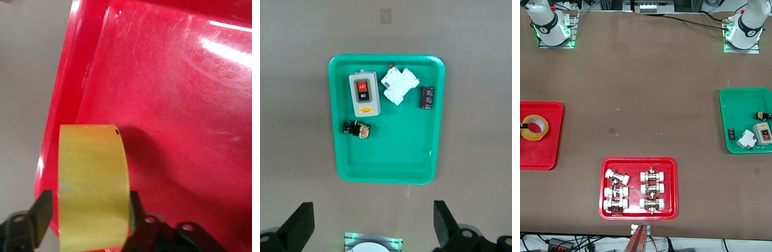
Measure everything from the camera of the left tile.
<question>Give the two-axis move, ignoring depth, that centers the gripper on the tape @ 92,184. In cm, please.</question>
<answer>0.2cm to the right, then 2.4cm up</answer>
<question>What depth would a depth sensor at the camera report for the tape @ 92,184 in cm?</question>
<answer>13.7cm</answer>
